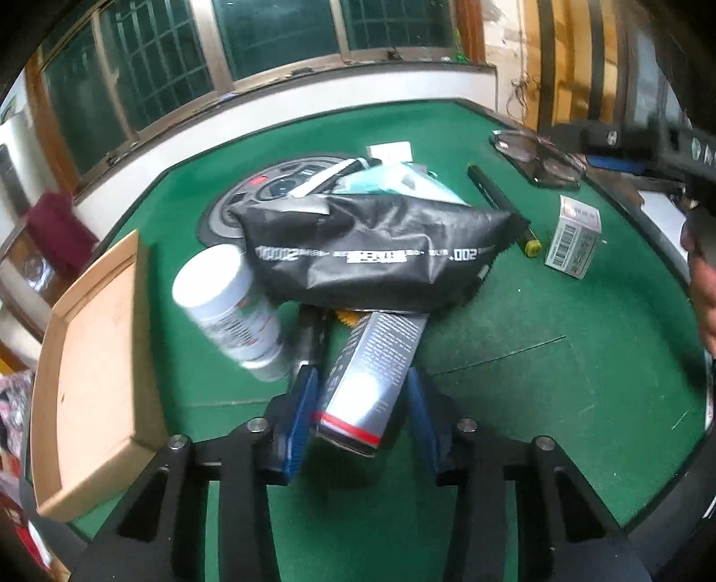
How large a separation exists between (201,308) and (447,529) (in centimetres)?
14.6

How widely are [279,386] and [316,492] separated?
0.067 metres

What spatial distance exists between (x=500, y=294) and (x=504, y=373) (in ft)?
0.193

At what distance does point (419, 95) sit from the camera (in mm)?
1003

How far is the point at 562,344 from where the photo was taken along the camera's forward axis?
14.0 cm

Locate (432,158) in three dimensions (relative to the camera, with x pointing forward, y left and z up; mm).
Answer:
(318, -97, 191)

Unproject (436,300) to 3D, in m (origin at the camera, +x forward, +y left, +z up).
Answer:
(0.117, -0.034, 0.001)

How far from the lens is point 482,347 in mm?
152

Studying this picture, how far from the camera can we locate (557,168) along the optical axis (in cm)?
25.7

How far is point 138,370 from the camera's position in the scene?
0.460 feet

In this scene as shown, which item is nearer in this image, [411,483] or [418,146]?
[411,483]

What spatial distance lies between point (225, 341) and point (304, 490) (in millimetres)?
85

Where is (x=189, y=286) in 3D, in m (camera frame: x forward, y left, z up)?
(0.094, 0.067, 0.007)

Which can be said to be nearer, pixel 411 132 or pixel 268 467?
pixel 268 467

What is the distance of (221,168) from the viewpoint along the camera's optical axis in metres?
0.449

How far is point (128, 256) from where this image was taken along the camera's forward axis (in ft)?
0.835

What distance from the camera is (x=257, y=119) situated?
1030 mm

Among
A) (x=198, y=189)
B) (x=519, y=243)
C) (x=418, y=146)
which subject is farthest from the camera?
(x=198, y=189)

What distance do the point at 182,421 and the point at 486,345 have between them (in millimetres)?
203

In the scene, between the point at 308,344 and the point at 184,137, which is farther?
the point at 184,137

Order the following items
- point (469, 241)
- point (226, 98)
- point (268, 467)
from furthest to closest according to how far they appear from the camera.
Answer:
point (226, 98) > point (469, 241) > point (268, 467)

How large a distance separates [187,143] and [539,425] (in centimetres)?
161.4

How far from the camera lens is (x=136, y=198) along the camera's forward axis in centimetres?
115.6
